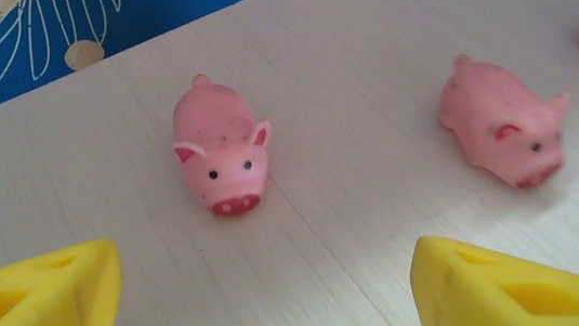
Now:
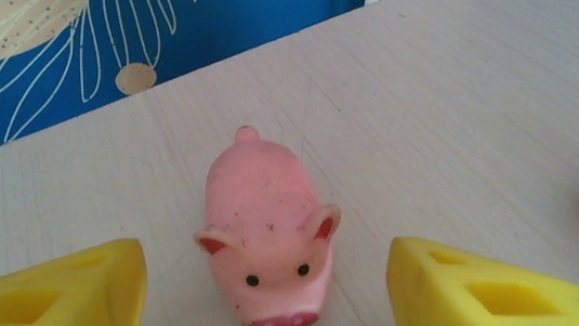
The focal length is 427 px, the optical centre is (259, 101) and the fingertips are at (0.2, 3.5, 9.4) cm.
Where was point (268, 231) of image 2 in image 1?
[222, 141]
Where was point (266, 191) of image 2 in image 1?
[219, 116]
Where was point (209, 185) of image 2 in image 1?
[176, 117]
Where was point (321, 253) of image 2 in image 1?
[260, 155]
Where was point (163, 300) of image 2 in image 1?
[146, 205]
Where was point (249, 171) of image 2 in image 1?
[205, 104]
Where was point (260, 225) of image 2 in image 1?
[216, 138]
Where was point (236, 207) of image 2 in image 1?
[198, 128]
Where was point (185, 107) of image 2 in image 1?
[145, 68]
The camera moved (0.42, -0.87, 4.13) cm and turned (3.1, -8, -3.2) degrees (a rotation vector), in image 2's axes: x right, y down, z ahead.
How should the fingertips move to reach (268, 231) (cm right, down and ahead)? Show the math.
Same point in image 1: (222, 141)
Lens distortion: small
Corrected for the turn = (222, 141) rotated by (-3.1, 8, 3.2) degrees = (279, 164)
Disparity in y = 164 - 231 = -67 px
Pixels from centre = 164 - 101 = 63 px
Depth = (focal length * move down - pixels from centre * move ahead) / disparity = (427 * (-0.87) - 63 * 4.13) / (-67) = (-371.49 - 260.19) / (-67) = -631.68 / (-67) = 9.4 cm
Right of the camera = (x - centre x) * depth / focal length = (268 - 259) * 9.4 / 427 = 0.2 cm
Down from the camera = (y - centre y) * depth / focal length = (231 - 101) * 9.4 / 427 = 2.9 cm
From the fingertips = (right, down, depth) - fingertips = (0.2, 2.9, 9.4) - (0.2, 3.5, 9.4) = (0.0, -0.6, 0.0) cm
Between the fingers? yes
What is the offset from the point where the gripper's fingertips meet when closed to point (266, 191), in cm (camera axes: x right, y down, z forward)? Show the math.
Same point in image 1: (219, 116)
Lens distortion: small
Corrected for the turn = (219, 116) rotated by (-3.1, 8, 3.2) degrees = (277, 139)
Disparity in y = 139 - 191 = -52 px
Pixels from centre = 139 - 101 = 38 px
Depth = (focal length * move down - pixels from centre * move ahead) / disparity = (427 * (-0.87) - 38 * 4.13) / (-52) = (-371.49 - 156.94) / (-52) = -528.43 / (-52) = 10.2 cm
Right of the camera = (x - centre x) * depth / focal length = (266 - 259) * 10.2 / 427 = 0.2 cm
Down from the camera = (y - centre y) * depth / focal length = (191 - 101) * 10.2 / 427 = 2.1 cm
From the fingertips = (right, down, depth) - fingertips = (0.2, 2.1, 10.2) - (0.2, 3.5, 9.4) = (0.0, -1.4, 0.8) cm
Between the fingers? maybe
